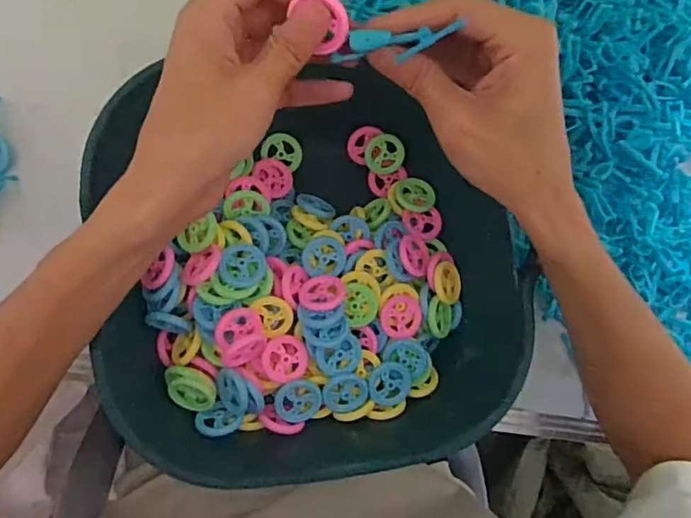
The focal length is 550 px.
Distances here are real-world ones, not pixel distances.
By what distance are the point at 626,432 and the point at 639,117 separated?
0.232 metres

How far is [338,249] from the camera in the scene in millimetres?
375

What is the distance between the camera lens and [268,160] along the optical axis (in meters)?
0.396

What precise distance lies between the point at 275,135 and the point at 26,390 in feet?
0.740

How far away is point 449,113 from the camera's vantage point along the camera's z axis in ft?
0.877

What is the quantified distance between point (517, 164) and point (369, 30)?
93 mm

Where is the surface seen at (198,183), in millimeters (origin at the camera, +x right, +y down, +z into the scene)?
(-65, -34, 246)

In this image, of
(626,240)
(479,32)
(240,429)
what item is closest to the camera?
(479,32)

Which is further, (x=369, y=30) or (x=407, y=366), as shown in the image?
(x=407, y=366)

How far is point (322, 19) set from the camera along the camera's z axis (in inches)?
10.06

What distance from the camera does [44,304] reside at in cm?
25.3

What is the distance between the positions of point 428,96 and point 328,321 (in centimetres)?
15.0

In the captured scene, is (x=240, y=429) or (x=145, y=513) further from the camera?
(x=145, y=513)

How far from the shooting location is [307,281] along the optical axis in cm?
36.1

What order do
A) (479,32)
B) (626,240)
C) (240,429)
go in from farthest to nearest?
1. (626,240)
2. (240,429)
3. (479,32)

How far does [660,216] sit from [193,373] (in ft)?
1.214

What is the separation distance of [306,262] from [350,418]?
106 millimetres

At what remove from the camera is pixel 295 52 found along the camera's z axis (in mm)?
261

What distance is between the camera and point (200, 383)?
0.341 meters

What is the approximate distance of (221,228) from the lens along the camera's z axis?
353mm

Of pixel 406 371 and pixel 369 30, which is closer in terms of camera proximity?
pixel 369 30

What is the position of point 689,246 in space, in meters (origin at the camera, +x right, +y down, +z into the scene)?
(0.275, -0.010, 0.443)

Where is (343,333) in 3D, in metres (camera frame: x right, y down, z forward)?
(-0.002, 0.047, 0.351)
